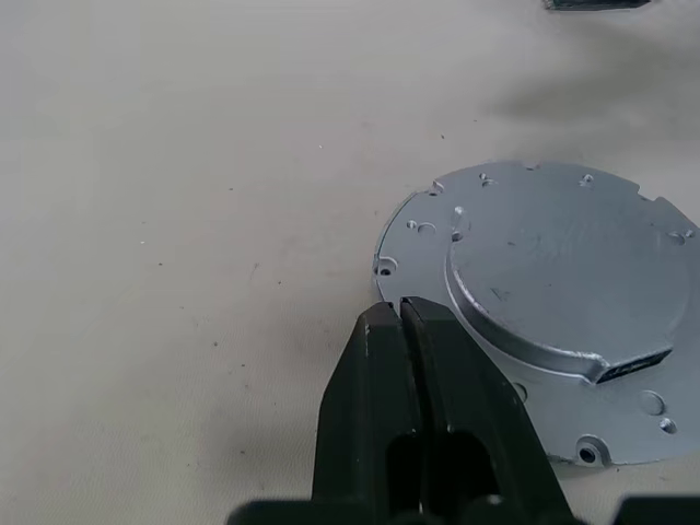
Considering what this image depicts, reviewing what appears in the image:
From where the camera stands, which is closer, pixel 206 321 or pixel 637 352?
pixel 637 352

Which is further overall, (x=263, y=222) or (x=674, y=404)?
(x=263, y=222)

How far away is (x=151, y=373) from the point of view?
5.17 inches

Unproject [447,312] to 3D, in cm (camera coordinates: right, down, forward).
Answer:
(2.2, 1.0, 9.7)

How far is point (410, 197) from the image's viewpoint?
13.8cm

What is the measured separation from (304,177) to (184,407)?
9.8 centimetres

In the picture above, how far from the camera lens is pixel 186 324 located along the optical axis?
14.1cm

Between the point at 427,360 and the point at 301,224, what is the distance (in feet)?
0.337

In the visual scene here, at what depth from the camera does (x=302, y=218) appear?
165mm

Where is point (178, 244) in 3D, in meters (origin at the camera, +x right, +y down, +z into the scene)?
(-0.063, -0.008, 0.159)

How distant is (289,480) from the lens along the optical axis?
0.374 feet

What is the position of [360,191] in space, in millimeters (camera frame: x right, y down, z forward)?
(4, -30, 173)

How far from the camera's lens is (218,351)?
13.5 cm

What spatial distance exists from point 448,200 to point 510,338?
1.94 inches

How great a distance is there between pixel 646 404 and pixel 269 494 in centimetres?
9.5

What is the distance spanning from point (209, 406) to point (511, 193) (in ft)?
0.365

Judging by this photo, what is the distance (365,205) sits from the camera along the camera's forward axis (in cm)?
16.9

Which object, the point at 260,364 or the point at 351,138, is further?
the point at 351,138

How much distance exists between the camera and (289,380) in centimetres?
13.0

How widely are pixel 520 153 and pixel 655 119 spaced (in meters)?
0.068

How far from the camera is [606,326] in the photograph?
0.102 m
